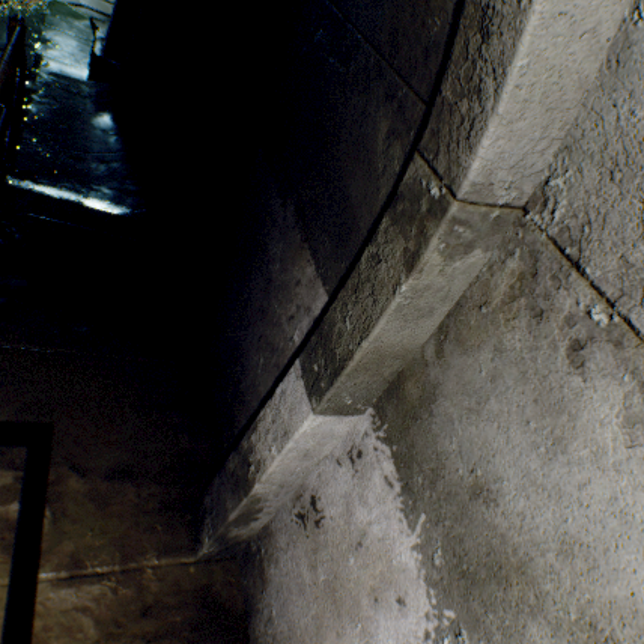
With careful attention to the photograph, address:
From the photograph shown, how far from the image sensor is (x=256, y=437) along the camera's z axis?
213cm

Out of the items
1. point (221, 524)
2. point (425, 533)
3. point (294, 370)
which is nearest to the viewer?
point (425, 533)

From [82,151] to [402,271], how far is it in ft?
18.7

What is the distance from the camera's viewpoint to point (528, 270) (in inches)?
48.8

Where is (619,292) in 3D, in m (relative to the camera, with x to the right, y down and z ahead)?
(0.65, -0.06, 1.01)

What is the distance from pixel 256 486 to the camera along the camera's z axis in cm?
206

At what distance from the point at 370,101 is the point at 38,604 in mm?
2501

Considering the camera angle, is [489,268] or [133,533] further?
[133,533]

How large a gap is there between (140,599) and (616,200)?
2.43 metres

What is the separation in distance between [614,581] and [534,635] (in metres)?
0.28

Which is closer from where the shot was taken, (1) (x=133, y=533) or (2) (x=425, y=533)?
(2) (x=425, y=533)

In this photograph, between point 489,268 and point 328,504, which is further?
point 328,504

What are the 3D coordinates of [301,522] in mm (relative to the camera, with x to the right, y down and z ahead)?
(-82, 871, 2121)

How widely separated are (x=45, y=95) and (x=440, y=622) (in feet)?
24.2

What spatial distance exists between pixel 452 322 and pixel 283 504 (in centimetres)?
129

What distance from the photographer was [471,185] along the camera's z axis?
1.16 m

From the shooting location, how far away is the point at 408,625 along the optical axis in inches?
59.5

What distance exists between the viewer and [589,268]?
108 centimetres

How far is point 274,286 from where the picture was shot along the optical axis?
8.89 feet

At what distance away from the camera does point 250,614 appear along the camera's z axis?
7.78ft

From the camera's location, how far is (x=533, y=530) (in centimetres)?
118

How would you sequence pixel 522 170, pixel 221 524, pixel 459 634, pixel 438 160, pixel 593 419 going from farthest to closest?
pixel 221 524 > pixel 459 634 > pixel 438 160 > pixel 522 170 > pixel 593 419

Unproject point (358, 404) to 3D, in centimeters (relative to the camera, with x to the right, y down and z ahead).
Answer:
(14, 30, 179)
